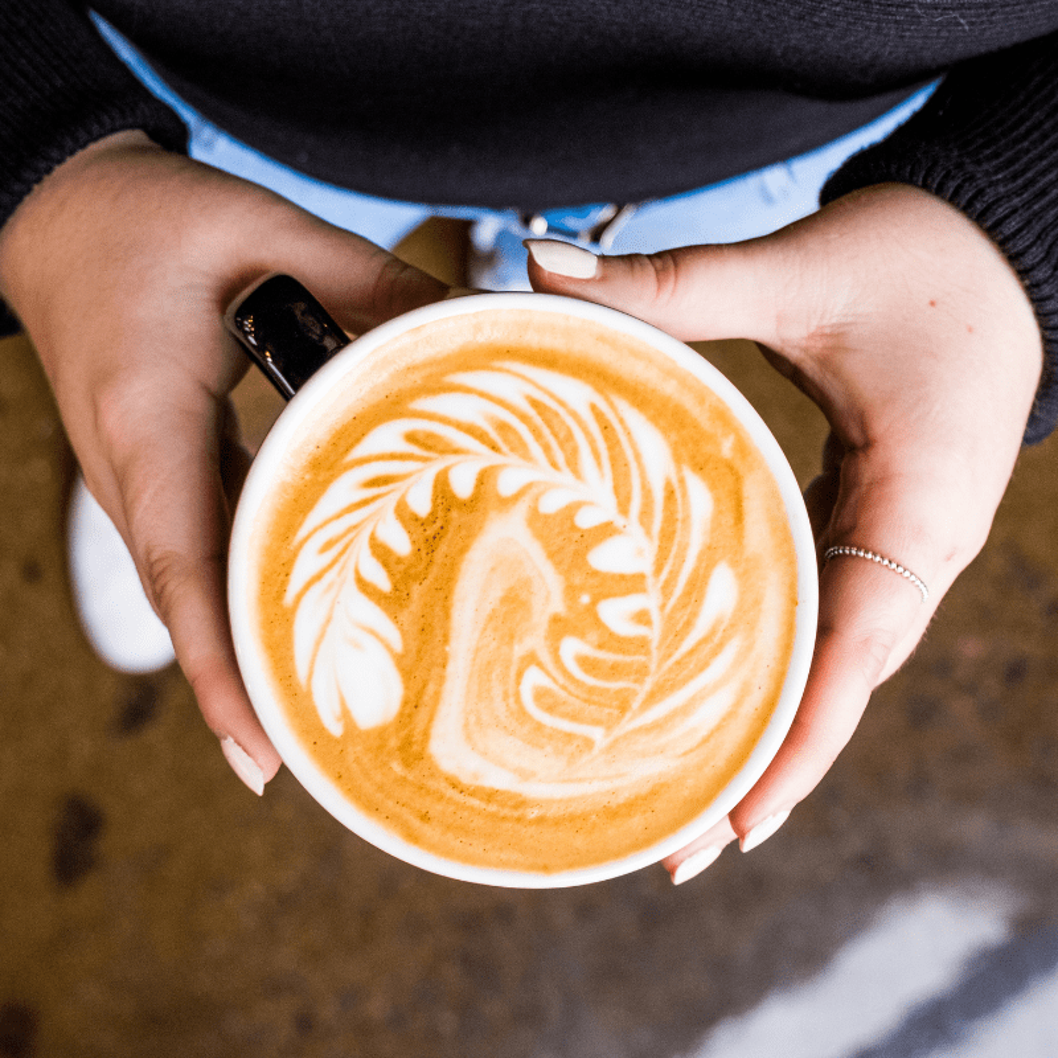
what's the real distance the coffee drink at (524,591) to the white ceramic mug at (332,372)
In cm, please. No need to be exact. Use a full sentence.

The white ceramic mug at (332,372) lies at a distance from the coffee drink at (524,591) of about 5 cm.

How wide do my fingers need to spread to hold the white ceramic mug? In cm, please. No need to be exact. Use a full sentence.

Width-wise, the white ceramic mug comes in at 10 cm.

Set the gripper width for the coffee drink: how wide is it? In cm, please. No need to be exact. Use a full sentence.

The true width of the coffee drink is 10 cm.

